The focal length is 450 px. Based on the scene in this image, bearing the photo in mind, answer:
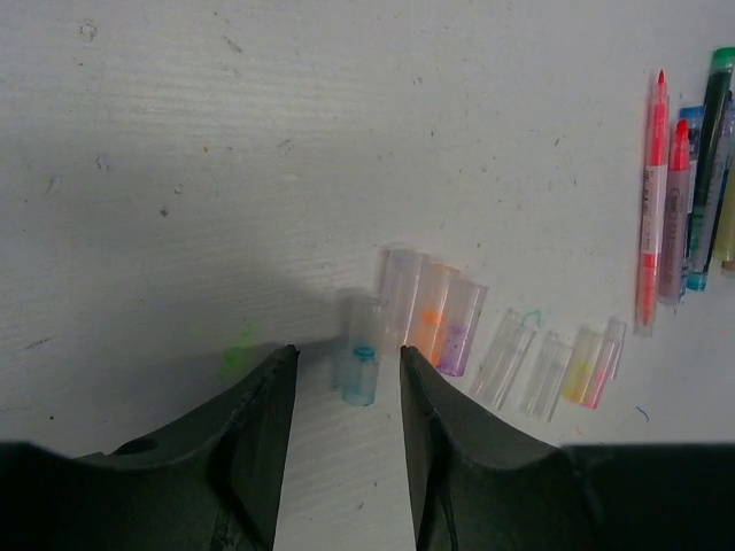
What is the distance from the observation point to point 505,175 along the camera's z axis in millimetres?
184

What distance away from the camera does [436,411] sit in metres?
0.09

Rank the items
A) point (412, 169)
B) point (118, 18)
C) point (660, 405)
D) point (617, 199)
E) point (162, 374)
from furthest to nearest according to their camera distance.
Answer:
1. point (660, 405)
2. point (617, 199)
3. point (412, 169)
4. point (162, 374)
5. point (118, 18)

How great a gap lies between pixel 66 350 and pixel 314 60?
10.7cm

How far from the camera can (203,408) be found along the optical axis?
9.3cm

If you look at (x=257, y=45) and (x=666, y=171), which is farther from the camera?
(x=666, y=171)

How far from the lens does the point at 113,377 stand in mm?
124

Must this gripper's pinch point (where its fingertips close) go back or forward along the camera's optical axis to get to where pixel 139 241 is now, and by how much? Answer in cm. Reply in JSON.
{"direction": "back", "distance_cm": 2.8}

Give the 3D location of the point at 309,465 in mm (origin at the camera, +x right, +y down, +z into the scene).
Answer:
(-24, 69, 166)

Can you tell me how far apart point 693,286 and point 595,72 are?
0.17 meters

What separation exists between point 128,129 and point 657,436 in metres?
0.37

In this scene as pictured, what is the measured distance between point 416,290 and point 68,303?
112 mm

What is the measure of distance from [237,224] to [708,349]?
13.95 inches

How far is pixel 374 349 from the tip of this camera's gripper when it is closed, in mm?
23

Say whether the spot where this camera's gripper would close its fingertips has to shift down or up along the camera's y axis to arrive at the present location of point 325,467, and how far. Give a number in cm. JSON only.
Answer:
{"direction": "down", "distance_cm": 4.7}

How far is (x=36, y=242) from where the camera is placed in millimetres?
109

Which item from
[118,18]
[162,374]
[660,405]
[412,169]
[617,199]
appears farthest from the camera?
[660,405]

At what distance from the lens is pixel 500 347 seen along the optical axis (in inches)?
8.11

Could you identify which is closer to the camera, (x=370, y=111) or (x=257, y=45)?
(x=257, y=45)

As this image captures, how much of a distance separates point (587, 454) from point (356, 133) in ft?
0.43

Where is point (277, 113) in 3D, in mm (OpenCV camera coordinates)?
(-29, -49, 132)

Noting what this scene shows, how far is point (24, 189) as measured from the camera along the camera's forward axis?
0.346ft

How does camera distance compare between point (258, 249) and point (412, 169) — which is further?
point (412, 169)

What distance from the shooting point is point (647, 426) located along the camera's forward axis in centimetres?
30.4

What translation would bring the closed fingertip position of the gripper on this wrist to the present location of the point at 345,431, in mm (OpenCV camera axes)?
(-3, 33, 22)

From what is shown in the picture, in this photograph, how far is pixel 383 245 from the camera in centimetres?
16.1

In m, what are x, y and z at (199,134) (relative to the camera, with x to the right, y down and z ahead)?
(-0.048, -0.040, 0.122)
